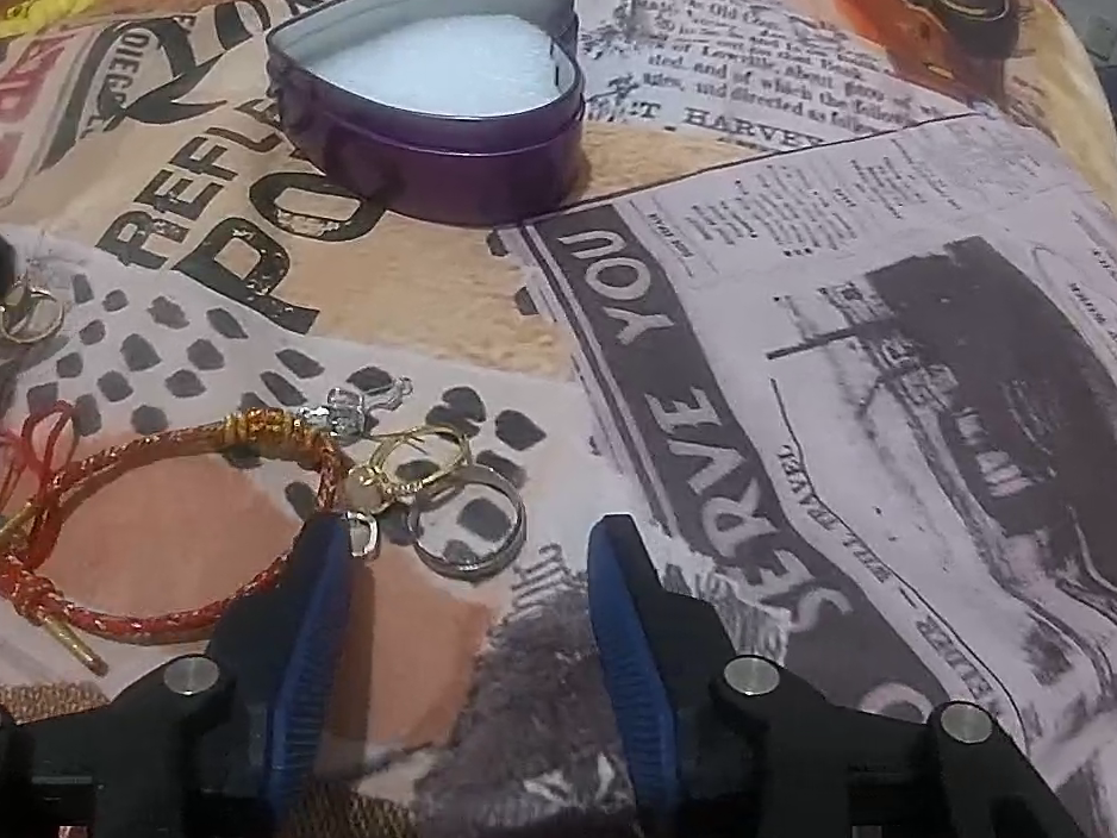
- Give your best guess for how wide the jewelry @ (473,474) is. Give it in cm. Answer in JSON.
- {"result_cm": 2.3}
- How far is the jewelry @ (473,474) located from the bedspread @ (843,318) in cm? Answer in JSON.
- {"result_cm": 9.9}
